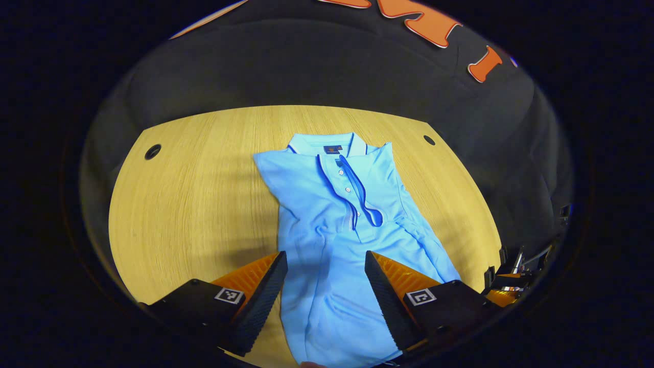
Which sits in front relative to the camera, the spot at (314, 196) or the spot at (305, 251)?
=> The spot at (305, 251) is closest.
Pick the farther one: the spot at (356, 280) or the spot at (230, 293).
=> The spot at (356, 280), it's more distant.
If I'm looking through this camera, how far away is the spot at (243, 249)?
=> It's about 18.8 cm away.
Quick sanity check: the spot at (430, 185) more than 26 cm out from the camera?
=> Yes.
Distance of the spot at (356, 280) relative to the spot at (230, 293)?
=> It comes to 18.1 cm.
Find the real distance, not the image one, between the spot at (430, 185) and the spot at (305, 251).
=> Looks like 33.9 cm.
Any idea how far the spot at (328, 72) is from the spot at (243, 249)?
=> Roughly 45.7 cm.
